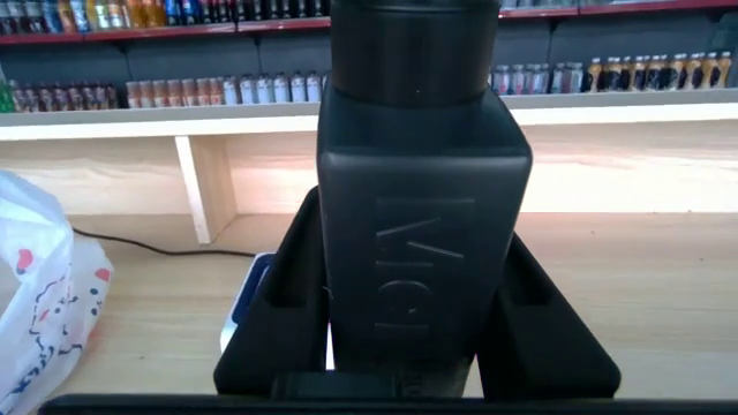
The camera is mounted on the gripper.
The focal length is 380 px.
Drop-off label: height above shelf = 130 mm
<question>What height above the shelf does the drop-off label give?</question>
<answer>130 mm</answer>
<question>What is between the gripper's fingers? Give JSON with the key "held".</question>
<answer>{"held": "a black bottle with raised lettering"}</answer>
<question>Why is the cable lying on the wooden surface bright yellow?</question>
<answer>The cable on the wooden surface is black, not yellow.</answer>
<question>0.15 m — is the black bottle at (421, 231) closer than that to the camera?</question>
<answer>yes</answer>
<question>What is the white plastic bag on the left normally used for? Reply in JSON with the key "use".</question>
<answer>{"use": "carrying items"}</answer>
